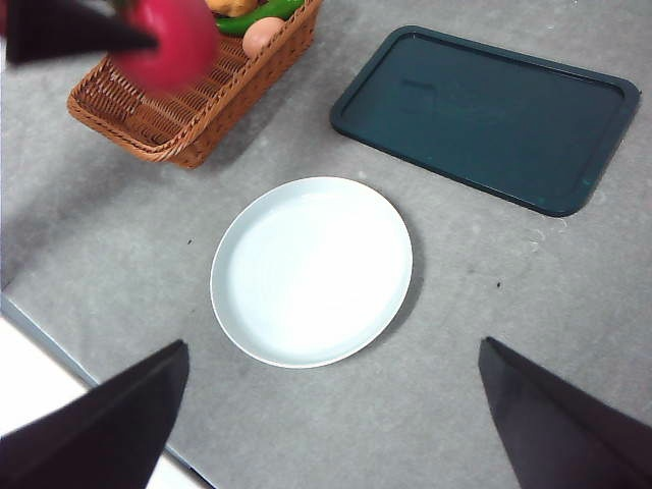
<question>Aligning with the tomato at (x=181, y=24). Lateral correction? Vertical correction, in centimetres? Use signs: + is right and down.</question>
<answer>-9.3, -9.4</answer>
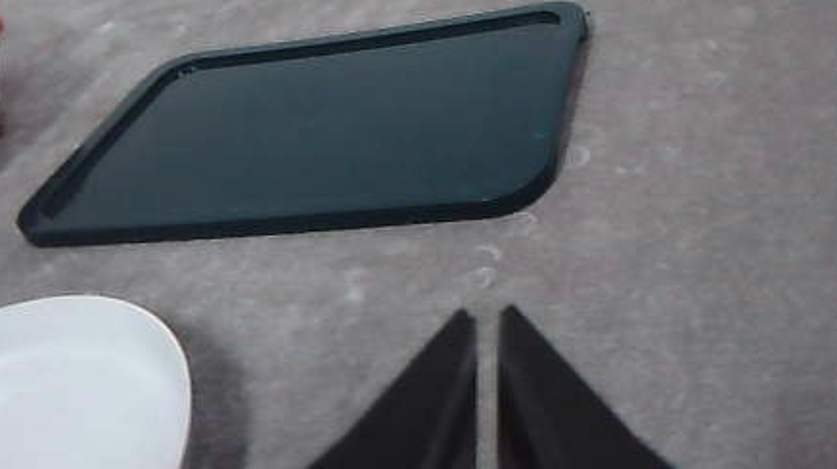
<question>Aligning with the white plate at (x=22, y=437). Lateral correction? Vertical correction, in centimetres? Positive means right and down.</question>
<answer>-15.9, 13.4</answer>
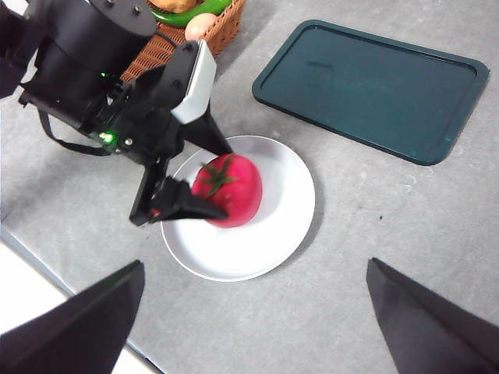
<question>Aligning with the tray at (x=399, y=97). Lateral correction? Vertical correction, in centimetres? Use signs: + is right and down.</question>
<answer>17.7, -1.6</answer>
